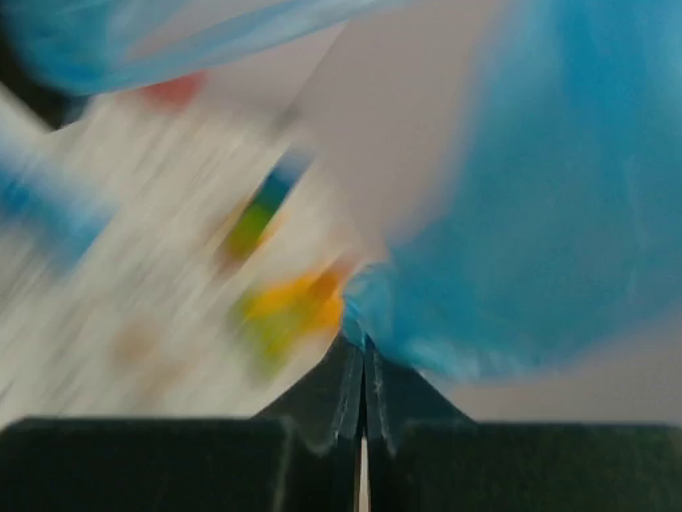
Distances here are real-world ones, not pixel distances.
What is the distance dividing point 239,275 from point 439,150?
12.56 inches

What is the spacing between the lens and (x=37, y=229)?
508mm

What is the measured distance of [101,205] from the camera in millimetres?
570

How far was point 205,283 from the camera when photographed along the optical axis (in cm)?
59.0

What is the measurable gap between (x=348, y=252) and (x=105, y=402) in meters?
0.422

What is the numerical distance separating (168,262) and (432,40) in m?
0.470

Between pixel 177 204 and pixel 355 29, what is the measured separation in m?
0.417

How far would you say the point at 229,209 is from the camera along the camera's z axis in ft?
2.257

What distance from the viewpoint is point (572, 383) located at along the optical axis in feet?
1.920

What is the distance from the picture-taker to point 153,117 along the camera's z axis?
2.326ft

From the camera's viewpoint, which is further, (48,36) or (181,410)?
(181,410)

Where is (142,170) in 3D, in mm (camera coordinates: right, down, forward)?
(-236, -102, 637)

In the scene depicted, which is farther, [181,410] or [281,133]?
[281,133]

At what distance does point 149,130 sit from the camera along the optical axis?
68.9cm

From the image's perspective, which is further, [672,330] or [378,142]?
[378,142]

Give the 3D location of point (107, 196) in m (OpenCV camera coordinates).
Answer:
(-0.254, -0.065, 0.582)

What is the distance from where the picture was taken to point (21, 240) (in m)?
0.493

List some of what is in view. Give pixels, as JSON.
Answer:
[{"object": "film", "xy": [609, 177]}]
